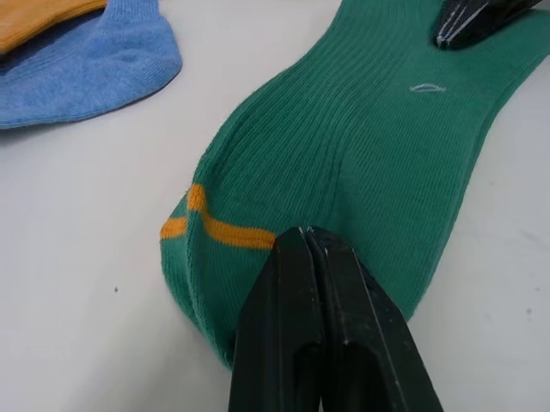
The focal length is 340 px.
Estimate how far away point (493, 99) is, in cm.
13.3
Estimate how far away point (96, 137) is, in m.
0.14
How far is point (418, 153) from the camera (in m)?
0.12
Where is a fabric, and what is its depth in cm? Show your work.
Pixel: (356, 145)
Edge pixels: (236, 110), (453, 222)
Apparent size = √((453 - 236)² + (222 - 110)²) = 244 px
Physical size ≈ 7.9 cm
Depth = focal length · physical size / apparent size = 340 · 7.9 / 244 = 11.0 cm
